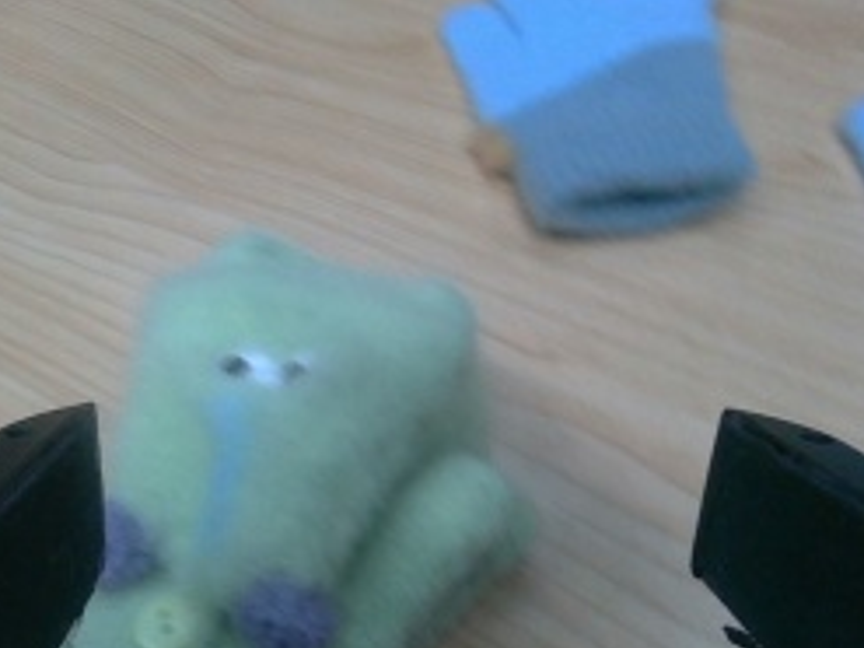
Operator: The grey cuff @ x=631, y=148 width, in mm? A rough figure will do. Answer in JSON.
Robot: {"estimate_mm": 58}
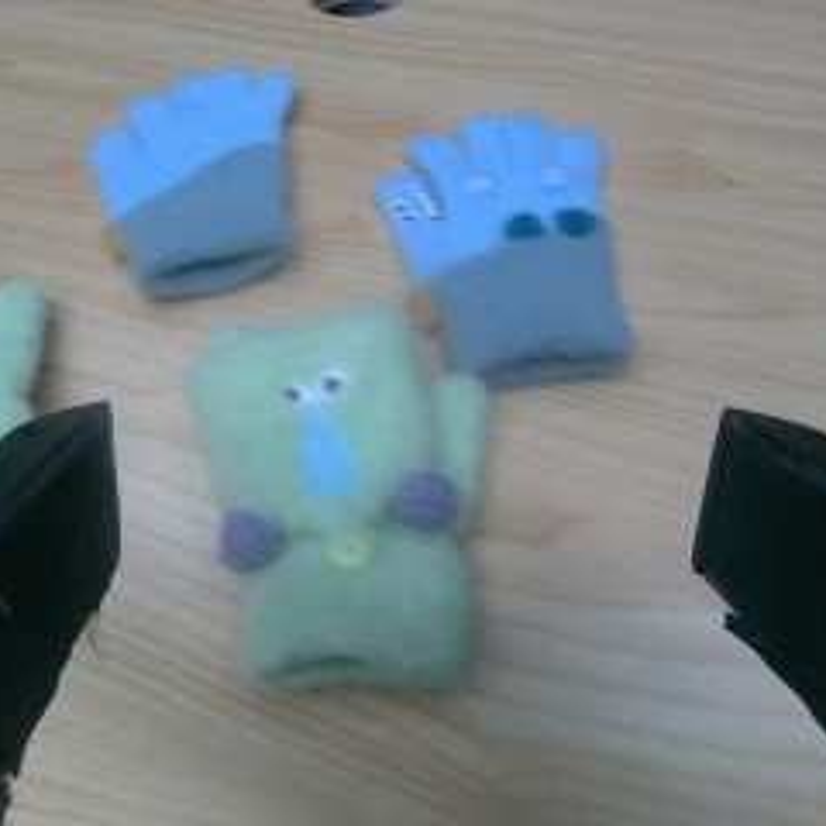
Operator: The faced mitten @ x=345, y=438 width, in mm? A rough figure will do. Answer in JSON.
Robot: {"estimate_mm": 70}
